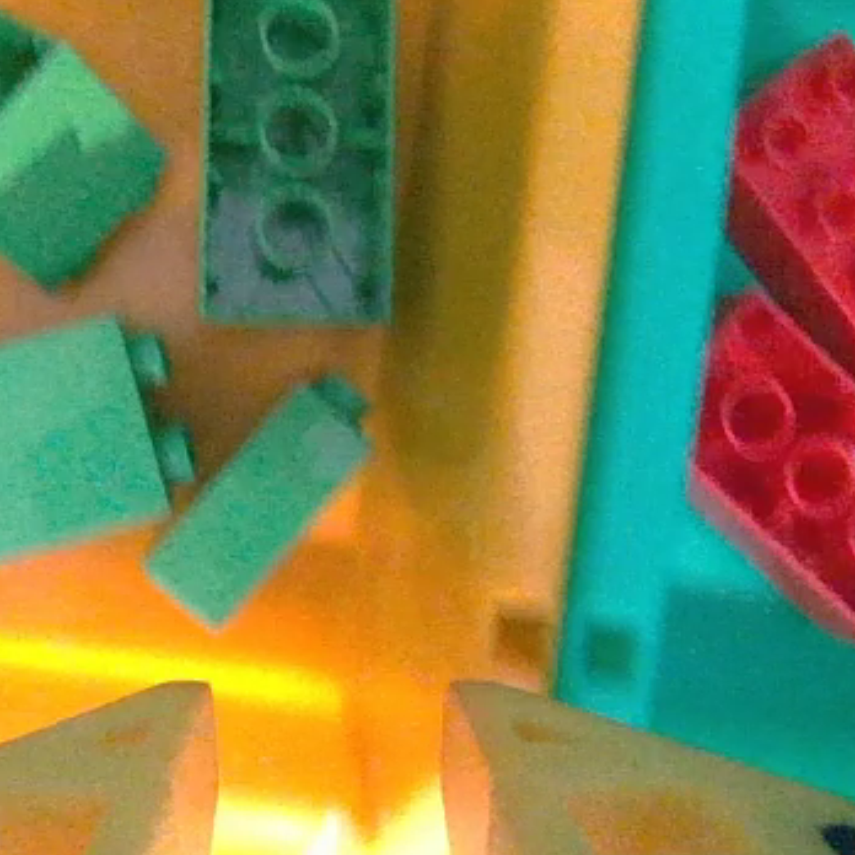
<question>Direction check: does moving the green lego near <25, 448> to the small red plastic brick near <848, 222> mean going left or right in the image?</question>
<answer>right</answer>
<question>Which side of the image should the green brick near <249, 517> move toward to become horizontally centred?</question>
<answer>right</answer>
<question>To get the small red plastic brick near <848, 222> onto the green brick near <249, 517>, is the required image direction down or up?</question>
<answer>down</answer>
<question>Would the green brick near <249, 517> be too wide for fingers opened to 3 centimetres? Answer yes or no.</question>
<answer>No</answer>
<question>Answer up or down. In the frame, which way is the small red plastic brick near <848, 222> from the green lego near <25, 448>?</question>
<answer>up</answer>
